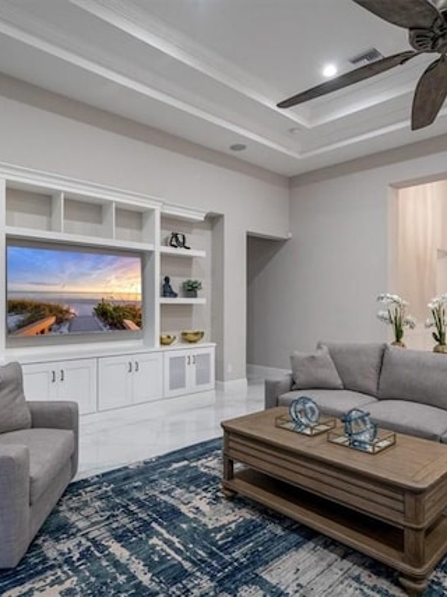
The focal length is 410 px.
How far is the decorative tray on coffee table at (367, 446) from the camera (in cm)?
237.5
